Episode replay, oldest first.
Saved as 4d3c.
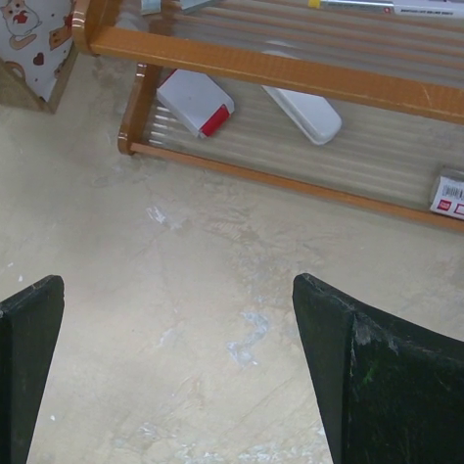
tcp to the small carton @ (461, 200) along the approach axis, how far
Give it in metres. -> 0.172
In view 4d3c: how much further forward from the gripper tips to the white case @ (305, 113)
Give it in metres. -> 0.245
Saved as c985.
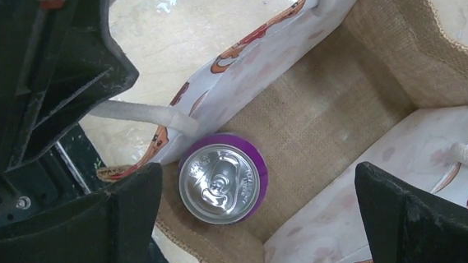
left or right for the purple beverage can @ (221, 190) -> left
